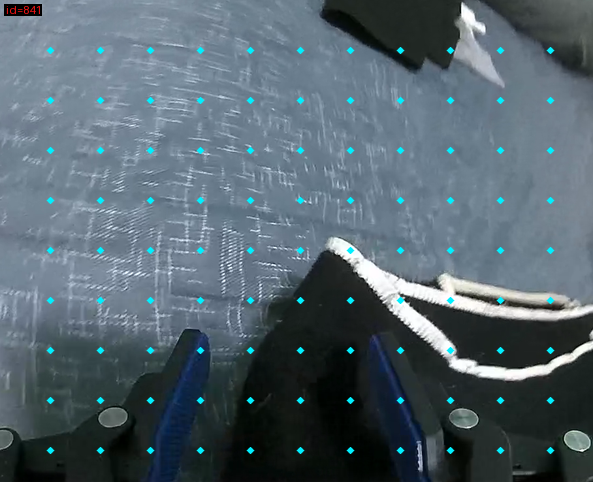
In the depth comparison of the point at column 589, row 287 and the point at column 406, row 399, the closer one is the point at column 406, row 399.
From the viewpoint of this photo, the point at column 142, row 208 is 17.4 cm away.
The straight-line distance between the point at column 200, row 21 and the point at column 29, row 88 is 13.1 cm.
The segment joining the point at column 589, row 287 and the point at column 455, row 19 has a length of 35.8 cm.
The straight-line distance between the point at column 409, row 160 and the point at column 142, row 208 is 20.0 cm.
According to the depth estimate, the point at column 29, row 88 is 16.8 cm from the camera.
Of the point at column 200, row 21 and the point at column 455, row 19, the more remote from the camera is the point at column 455, row 19.
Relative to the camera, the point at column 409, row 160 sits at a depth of 29.3 cm.
